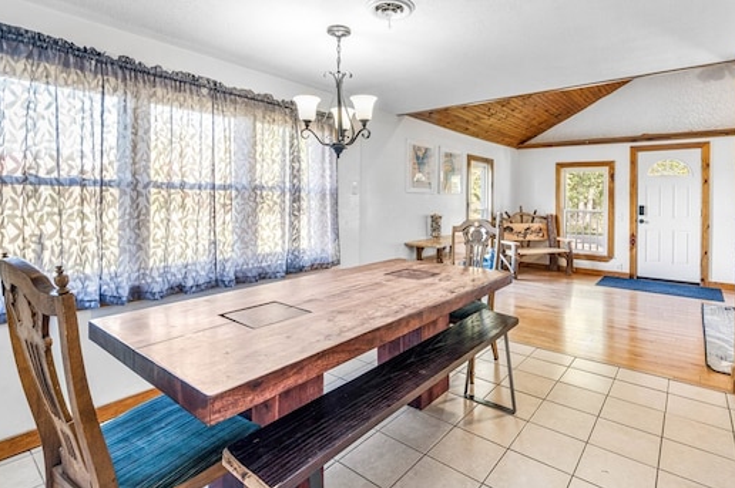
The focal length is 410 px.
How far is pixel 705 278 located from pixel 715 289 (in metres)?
0.22

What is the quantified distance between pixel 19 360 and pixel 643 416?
2.98 meters

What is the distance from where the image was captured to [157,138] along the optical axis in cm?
259

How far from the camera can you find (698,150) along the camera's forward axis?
5.72 meters

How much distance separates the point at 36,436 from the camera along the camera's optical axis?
224cm

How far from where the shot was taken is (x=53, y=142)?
2.20m

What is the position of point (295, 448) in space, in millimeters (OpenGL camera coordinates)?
(-219, -629, -1267)

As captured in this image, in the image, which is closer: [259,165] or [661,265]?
[259,165]

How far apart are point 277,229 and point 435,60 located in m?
1.71

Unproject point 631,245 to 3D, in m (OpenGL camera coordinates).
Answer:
(4.16, -0.02, -6.31)

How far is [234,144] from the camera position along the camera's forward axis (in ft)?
9.70

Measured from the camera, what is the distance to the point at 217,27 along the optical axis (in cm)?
243

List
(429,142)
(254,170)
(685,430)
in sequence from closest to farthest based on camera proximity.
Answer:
(685,430), (254,170), (429,142)

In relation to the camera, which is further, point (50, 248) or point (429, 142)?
point (429, 142)

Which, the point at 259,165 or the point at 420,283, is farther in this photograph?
the point at 259,165

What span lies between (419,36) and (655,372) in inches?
113

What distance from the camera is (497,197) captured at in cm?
690

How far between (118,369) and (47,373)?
5.22 ft

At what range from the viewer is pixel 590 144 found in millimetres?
6589

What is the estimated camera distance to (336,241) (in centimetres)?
371

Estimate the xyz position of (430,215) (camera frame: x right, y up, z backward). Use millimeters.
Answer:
(818, 365, -5243)

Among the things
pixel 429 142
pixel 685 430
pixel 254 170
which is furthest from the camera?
pixel 429 142

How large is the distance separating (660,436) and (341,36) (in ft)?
9.47
